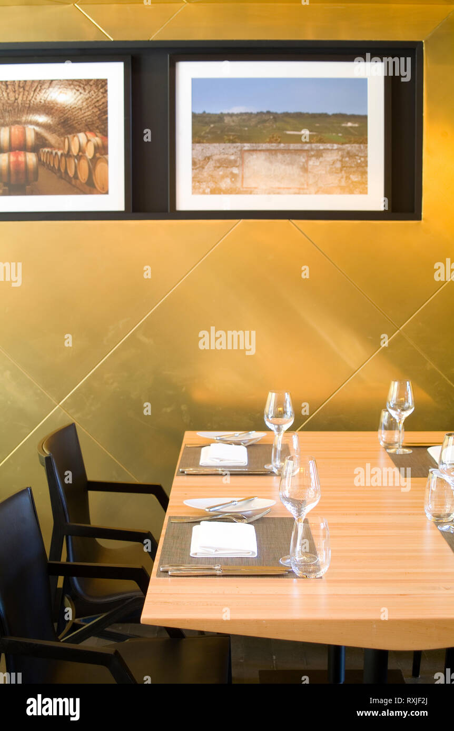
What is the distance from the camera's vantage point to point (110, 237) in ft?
9.56

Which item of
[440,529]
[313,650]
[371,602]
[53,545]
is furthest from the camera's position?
[313,650]

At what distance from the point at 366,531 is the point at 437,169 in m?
1.92

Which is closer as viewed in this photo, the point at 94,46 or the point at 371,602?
the point at 371,602

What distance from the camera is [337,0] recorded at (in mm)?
2842

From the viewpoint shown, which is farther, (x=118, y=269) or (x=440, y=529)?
(x=118, y=269)

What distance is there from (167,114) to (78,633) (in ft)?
7.19

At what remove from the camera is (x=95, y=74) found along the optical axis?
2.89 m

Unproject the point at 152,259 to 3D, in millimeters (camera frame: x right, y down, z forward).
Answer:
(-338, -483, 2920)

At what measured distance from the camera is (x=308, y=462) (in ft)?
4.73

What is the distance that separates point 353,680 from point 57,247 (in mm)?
2173

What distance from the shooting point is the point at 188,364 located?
2969mm

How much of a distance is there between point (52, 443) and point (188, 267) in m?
1.12

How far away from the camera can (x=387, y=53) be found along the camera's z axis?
2914mm

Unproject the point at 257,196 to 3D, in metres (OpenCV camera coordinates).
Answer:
(0.14, -0.77, 2.92)

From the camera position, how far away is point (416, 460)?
2205mm

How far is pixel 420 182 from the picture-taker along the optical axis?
291 cm

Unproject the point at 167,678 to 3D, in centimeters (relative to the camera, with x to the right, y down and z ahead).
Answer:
(-15, 79, 163)

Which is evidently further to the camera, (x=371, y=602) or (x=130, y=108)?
(x=130, y=108)

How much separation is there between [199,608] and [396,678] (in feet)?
4.93

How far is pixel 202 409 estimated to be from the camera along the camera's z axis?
118 inches

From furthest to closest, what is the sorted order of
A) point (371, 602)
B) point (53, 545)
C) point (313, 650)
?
point (313, 650) → point (53, 545) → point (371, 602)

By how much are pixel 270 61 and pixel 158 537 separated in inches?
89.0
